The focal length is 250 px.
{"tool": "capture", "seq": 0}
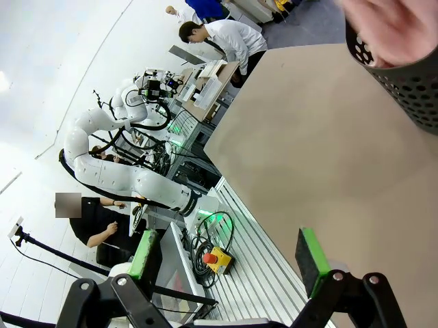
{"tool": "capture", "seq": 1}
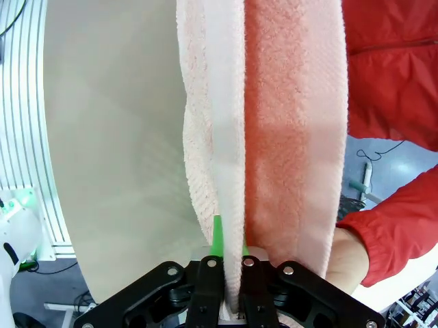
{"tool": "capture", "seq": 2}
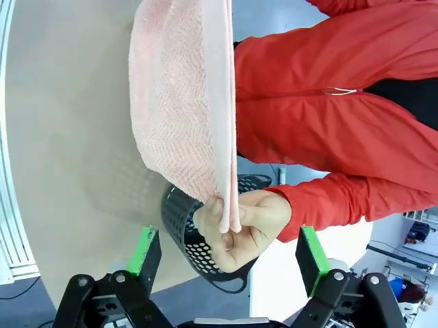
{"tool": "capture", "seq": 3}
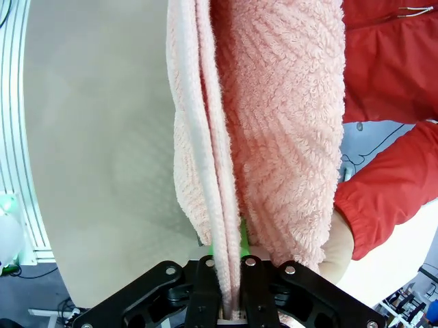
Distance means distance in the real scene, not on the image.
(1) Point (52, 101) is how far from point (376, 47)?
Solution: 0.61m
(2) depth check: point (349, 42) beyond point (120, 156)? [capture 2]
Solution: Nope
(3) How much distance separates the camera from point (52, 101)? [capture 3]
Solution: 0.40m
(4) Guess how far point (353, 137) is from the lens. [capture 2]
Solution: 0.46m
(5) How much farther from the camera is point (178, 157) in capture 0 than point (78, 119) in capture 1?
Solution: 1.93m
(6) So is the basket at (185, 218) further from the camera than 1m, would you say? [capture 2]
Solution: Nope
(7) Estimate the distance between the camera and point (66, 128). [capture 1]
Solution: 0.42m
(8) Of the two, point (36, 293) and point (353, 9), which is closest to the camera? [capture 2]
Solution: Point (353, 9)
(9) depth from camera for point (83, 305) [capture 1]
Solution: 1.55m
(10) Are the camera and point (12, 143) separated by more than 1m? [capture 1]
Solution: Nope
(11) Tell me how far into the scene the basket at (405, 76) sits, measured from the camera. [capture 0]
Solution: 0.22m
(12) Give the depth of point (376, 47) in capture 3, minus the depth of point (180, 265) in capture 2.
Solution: -0.38m
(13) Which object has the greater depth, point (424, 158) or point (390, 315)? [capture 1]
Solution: Point (390, 315)
